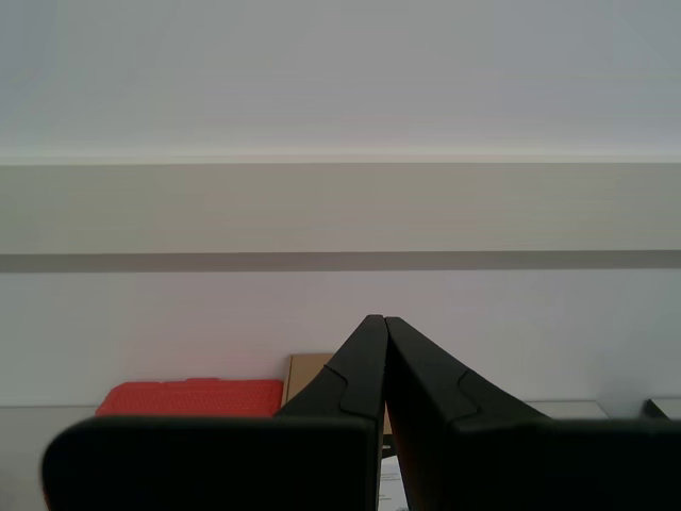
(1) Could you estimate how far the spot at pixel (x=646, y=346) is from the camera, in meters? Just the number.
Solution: 0.569
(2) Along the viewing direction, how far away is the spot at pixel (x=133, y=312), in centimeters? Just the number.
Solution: 54.3
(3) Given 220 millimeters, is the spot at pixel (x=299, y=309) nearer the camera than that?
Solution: No
